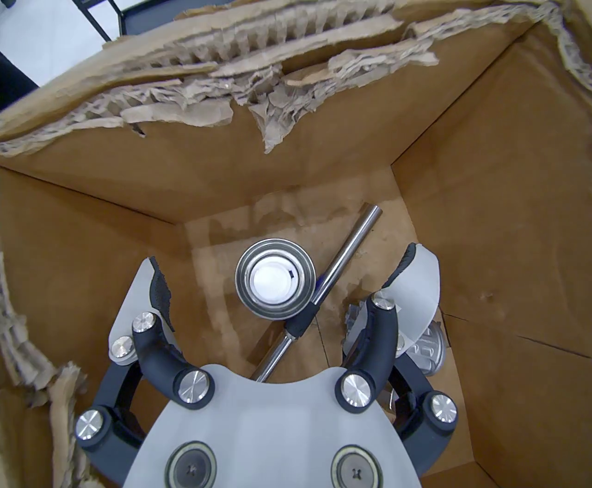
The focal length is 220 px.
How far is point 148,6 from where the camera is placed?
0.985 m

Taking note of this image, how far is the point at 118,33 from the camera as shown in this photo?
1027mm

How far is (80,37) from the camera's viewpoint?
1145mm

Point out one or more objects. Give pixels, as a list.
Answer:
- spray can (275, 279)
- steel bar (348, 247)
